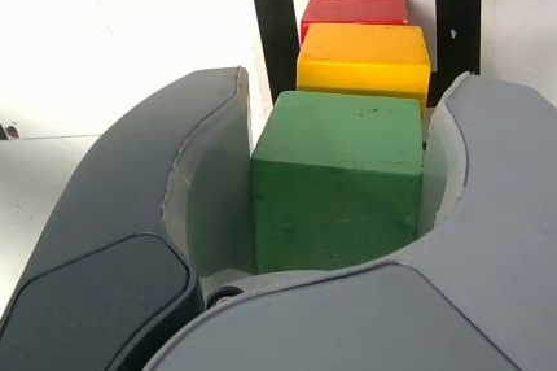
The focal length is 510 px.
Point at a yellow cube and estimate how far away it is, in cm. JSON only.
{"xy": [375, 60], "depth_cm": 15.4}
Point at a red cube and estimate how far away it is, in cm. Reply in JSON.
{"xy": [364, 8], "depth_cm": 20.3}
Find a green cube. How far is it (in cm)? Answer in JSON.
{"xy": [338, 158], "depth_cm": 11.7}
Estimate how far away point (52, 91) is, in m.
0.285
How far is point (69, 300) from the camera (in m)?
0.067
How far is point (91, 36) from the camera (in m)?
0.263
